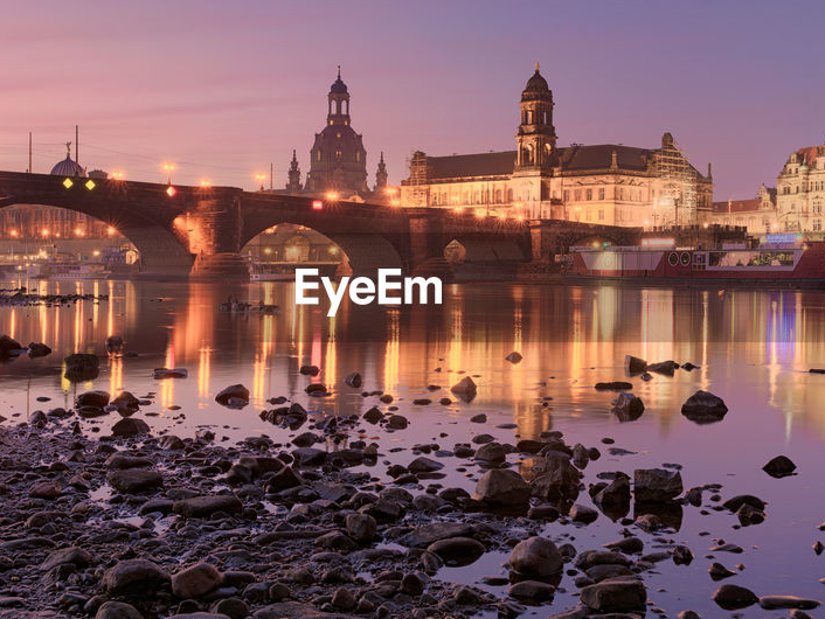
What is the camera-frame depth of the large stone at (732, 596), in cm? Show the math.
Opposite edges: (713, 592), (757, 603)
Actual span across the line of sight ≈ 34.6 cm
Apparent span = √((757 - 713)² + (603 - 592)²) = 45 px
Focal length ≈ 980 px
Depth = focal length · actual span / apparent span = 980 · 34.6 / 45 = 753.5 cm
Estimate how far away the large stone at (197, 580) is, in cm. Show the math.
Opposite edges: (173, 593), (218, 570)
Actual span across the line of sight ≈ 37.5 cm
Apparent span = √((218 - 173)² + (593 - 570)²) = 51 px
Depth = focal length · actual span / apparent span = 980 · 37.5 / 51 = 720.6 cm
